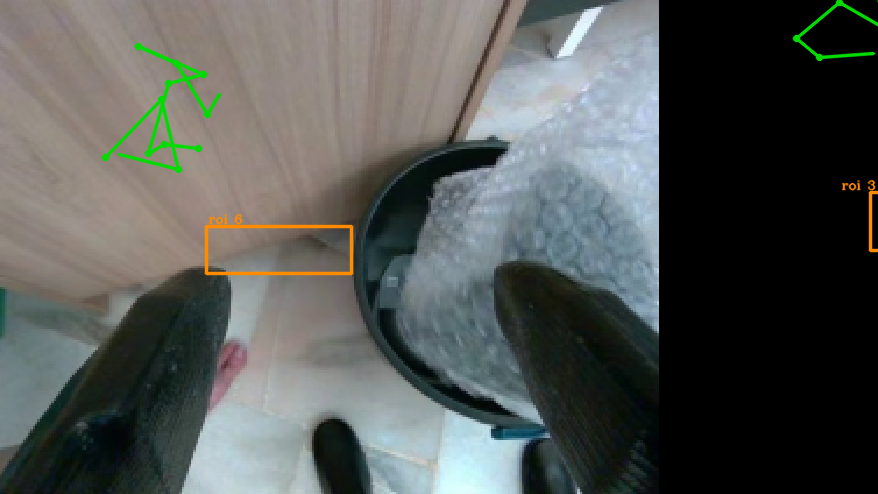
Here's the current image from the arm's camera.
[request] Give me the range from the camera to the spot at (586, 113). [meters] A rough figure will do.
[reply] 0.24 metres.
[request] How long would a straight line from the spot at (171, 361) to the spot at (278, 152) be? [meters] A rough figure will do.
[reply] 0.35 metres.
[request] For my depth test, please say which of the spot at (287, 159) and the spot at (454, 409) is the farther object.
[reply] The spot at (287, 159).
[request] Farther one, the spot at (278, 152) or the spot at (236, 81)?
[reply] The spot at (278, 152).
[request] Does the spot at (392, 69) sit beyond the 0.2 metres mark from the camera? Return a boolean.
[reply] True
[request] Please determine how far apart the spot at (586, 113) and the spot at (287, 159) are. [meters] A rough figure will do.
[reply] 0.26 metres.
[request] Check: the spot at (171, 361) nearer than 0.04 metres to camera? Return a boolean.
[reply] False
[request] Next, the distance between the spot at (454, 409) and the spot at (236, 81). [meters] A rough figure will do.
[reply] 0.31 metres.
